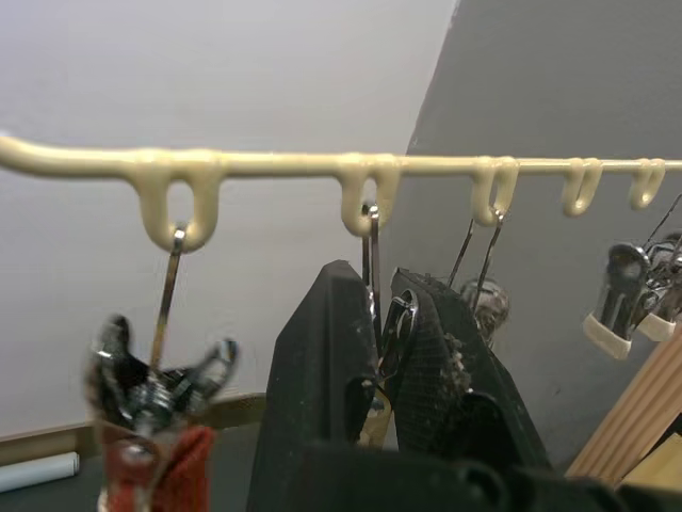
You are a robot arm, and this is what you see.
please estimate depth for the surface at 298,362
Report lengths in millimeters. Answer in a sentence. The depth at the surface at 298,362 is 69 millimetres.
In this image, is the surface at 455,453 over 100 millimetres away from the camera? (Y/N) N
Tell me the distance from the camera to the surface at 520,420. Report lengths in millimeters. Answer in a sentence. In this image, the depth of the surface at 520,420 is roughly 63 millimetres.
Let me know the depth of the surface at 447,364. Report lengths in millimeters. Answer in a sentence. The surface at 447,364 appears at a camera distance of 68 millimetres.
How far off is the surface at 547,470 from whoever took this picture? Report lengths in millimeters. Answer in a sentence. From the lens, the surface at 547,470 is about 65 millimetres away.
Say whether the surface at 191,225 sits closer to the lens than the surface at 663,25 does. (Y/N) Y
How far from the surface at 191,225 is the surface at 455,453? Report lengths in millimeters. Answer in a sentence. A straight line from the surface at 455,453 to the surface at 191,225 would be 76 millimetres long.
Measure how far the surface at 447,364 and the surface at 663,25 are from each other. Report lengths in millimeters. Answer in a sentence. The Euclidean distance from the surface at 447,364 to the surface at 663,25 measures 652 millimetres.
